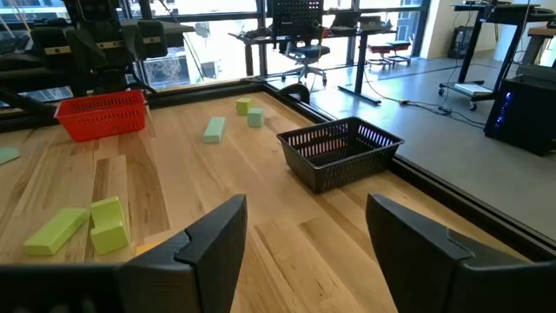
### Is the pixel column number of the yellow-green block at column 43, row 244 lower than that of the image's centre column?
yes

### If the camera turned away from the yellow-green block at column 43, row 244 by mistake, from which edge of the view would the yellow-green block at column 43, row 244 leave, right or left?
left

